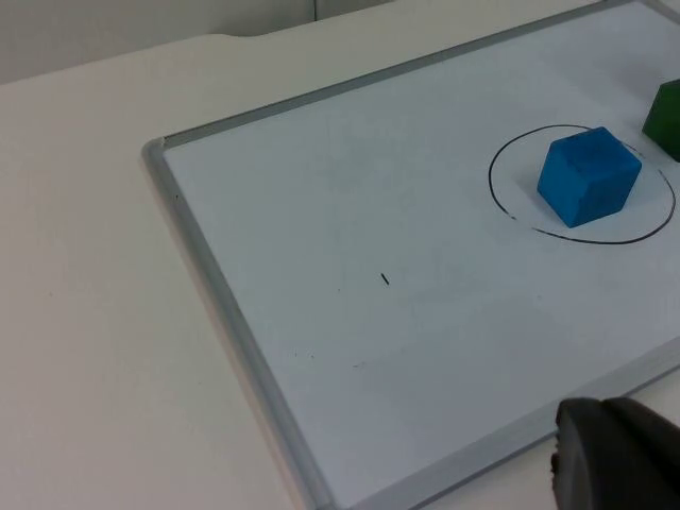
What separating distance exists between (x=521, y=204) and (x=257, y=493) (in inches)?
12.04

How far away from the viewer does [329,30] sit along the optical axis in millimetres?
723

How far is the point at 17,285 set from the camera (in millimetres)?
491

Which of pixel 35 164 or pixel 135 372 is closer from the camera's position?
pixel 135 372

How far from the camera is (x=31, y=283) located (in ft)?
1.62

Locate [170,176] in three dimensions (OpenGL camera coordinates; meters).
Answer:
(-0.151, 0.078, -0.567)

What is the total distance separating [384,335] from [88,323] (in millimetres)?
210

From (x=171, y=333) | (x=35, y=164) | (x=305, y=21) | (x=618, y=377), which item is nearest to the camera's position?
(x=618, y=377)

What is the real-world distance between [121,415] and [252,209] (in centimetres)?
19.7

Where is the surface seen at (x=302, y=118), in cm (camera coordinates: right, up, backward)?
(-4.0, 14.0, -61.6)

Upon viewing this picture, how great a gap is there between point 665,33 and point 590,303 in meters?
0.40

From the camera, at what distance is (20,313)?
1.555 ft

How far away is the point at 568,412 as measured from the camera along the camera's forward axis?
0.11 meters

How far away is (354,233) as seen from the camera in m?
0.52

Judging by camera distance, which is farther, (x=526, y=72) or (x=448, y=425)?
(x=526, y=72)

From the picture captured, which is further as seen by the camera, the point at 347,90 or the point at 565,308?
the point at 347,90

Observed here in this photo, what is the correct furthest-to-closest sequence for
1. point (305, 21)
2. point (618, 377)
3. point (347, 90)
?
point (305, 21), point (347, 90), point (618, 377)

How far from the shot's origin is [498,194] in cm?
54.0

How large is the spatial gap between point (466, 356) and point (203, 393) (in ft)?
0.58

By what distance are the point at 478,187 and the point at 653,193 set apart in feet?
0.46

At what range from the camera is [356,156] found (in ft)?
1.90

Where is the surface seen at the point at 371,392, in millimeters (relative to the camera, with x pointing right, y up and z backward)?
(18, -82, -424)

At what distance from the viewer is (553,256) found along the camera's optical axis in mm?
496
